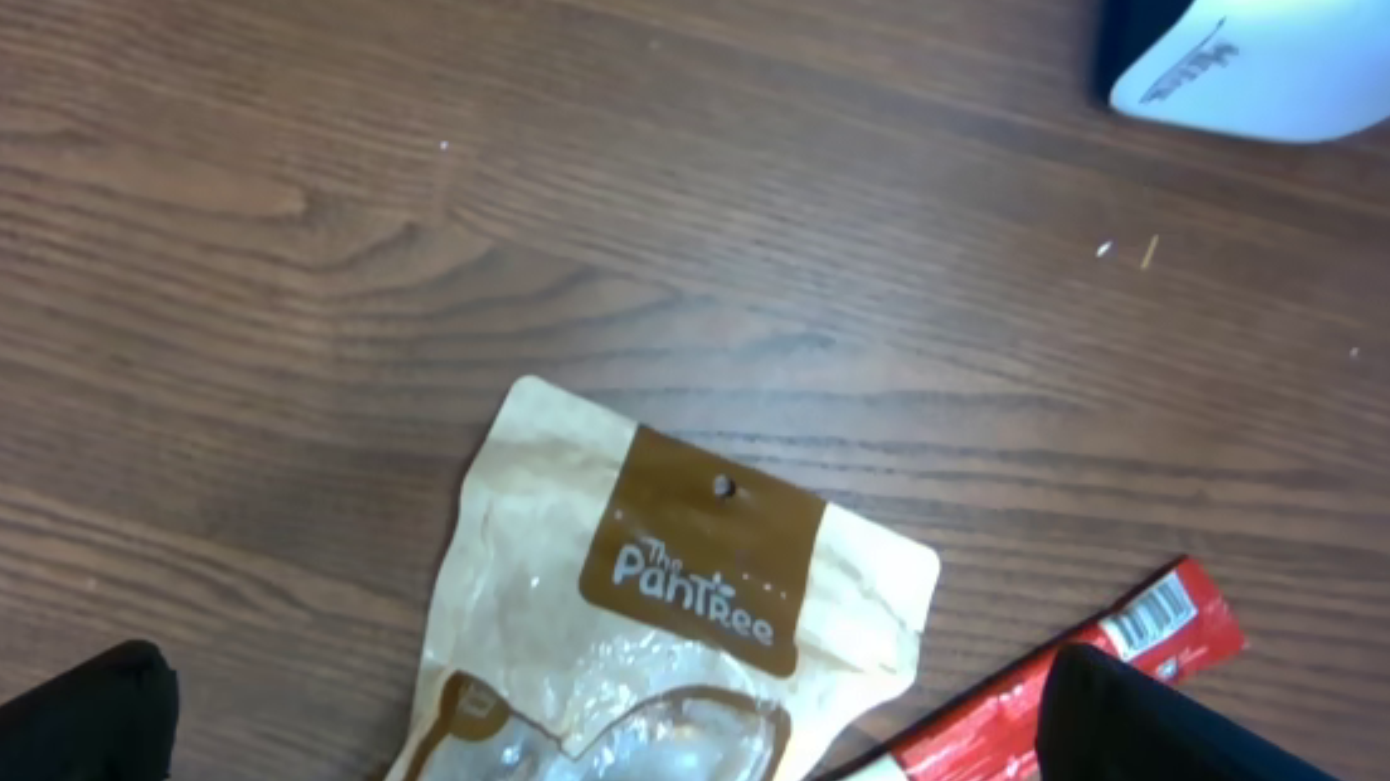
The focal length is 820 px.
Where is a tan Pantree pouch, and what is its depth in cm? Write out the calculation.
Pixel: (676, 623)
Edges: (432, 610), (833, 736)
Size in pixels = sqrt((833 - 432)^2 + (736 - 610)^2) = 420 px
True size ≈ 13.5 cm
Depth = focal length * true size / size in pixels = 820 * 13.5 / 420 = 26.4 cm
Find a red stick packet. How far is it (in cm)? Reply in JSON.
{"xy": [960, 759], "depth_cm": 26.6}
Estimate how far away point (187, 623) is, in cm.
27.1
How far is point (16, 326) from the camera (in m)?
0.277
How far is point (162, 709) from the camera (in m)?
0.091
